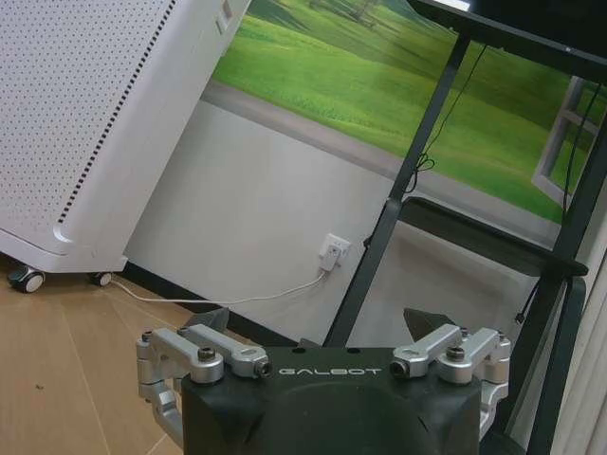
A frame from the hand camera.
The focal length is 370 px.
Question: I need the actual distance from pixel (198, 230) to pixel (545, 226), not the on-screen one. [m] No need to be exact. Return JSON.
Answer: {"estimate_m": 1.2}

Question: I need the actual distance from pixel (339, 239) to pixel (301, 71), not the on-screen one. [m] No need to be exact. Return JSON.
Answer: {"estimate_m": 0.6}

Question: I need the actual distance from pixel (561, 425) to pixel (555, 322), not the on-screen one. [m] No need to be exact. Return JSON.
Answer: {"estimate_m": 0.3}

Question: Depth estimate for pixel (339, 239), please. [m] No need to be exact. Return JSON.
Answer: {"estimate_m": 1.2}

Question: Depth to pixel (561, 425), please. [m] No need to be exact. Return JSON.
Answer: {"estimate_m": 1.0}

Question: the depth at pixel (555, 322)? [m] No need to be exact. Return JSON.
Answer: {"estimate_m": 1.1}

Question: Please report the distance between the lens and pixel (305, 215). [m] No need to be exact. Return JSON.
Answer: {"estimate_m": 1.3}

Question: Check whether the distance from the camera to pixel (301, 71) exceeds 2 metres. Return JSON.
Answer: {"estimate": false}

